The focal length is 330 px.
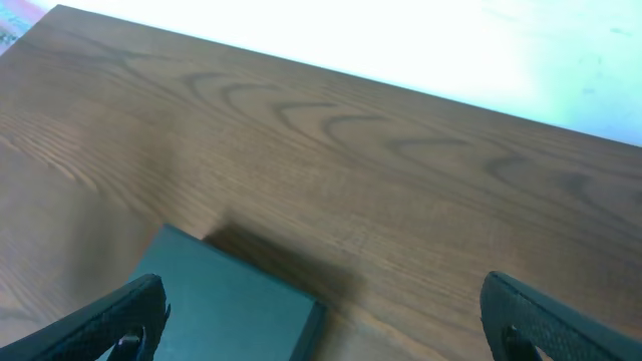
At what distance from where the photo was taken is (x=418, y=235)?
40.8 cm

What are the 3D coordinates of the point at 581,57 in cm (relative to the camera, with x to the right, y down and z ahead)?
(30.4, -14.0, 37.2)

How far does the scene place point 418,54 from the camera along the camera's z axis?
0.464m

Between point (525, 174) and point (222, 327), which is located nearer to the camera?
point (222, 327)

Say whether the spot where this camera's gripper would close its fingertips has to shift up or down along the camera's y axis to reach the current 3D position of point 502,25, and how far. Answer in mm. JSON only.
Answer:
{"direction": "up", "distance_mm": 217}

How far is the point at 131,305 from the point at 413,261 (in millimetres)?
362

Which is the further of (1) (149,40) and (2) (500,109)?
(1) (149,40)

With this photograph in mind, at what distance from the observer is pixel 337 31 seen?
0.496m

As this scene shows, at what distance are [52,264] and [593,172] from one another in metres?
0.758

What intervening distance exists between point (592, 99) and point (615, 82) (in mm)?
30

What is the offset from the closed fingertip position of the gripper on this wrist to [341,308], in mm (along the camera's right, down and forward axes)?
(28, 119, 291)

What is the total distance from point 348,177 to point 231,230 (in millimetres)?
180

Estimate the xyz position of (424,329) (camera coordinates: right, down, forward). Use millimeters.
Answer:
(119, 168, 361)

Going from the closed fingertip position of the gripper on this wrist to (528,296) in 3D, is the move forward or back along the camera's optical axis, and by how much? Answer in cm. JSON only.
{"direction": "back", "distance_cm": 1.8}

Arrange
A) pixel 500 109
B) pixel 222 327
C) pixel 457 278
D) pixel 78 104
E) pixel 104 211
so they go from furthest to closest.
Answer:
pixel 78 104 > pixel 104 211 > pixel 500 109 > pixel 457 278 > pixel 222 327

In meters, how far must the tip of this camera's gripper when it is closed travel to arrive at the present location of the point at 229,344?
0.262

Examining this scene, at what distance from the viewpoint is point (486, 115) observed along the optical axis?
465 millimetres

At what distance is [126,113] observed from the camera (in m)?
0.594

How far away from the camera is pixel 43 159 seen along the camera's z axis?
22.77 inches

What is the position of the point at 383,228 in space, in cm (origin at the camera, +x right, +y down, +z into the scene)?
(8.5, 6.3, 41.9)

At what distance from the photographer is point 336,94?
529 mm

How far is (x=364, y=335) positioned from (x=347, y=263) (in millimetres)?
84

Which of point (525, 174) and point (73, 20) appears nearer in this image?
point (525, 174)

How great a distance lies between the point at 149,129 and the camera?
1.856ft

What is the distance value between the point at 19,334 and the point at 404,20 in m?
0.673

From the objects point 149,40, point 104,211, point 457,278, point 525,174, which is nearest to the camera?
point 457,278

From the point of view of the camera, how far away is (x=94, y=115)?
23.85 inches
